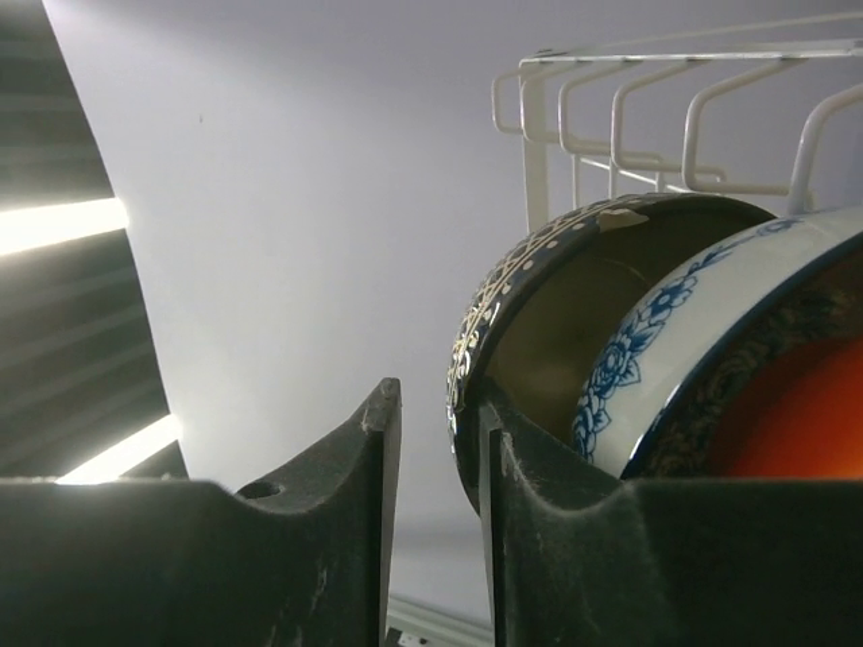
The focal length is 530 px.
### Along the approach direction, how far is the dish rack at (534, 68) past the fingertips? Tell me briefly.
Roughly 0.199 metres.

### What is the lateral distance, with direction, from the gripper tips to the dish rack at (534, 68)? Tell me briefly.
0.051 metres right, approximately.

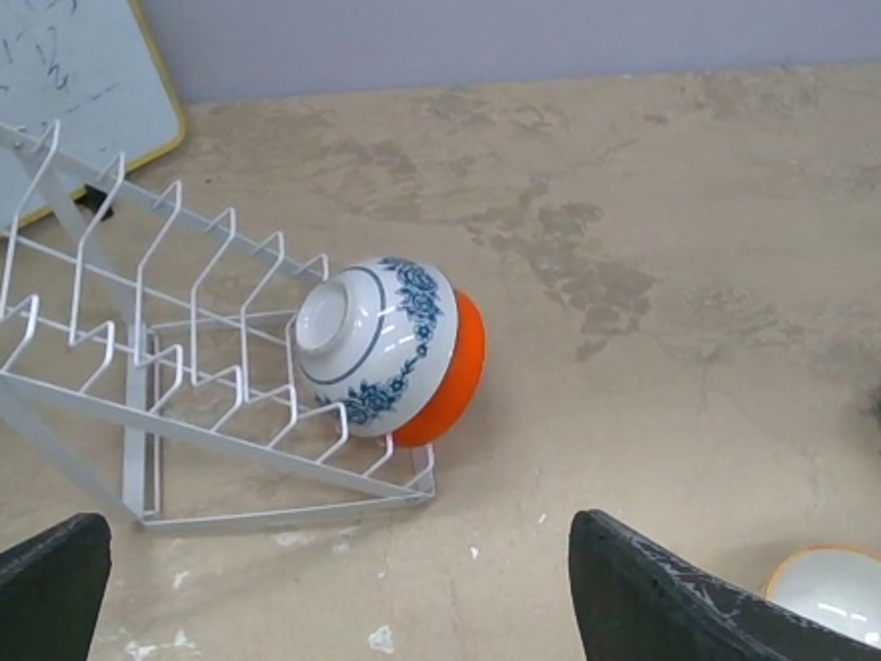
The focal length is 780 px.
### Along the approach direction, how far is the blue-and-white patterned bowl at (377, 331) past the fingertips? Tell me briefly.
Roughly 0.247 metres.

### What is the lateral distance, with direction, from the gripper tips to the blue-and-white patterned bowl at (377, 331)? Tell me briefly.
0.008 metres right, approximately.

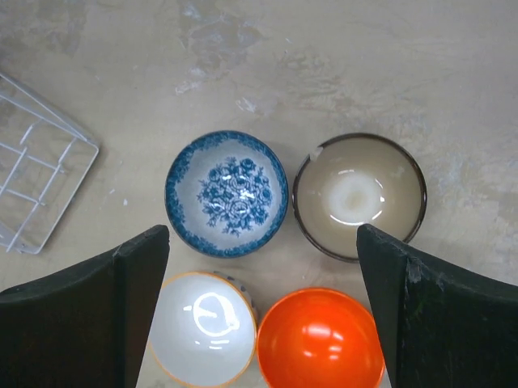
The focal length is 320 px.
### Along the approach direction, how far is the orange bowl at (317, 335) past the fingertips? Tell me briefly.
Roughly 0.008 metres.

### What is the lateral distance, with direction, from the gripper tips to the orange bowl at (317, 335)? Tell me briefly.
0.054 metres right, approximately.

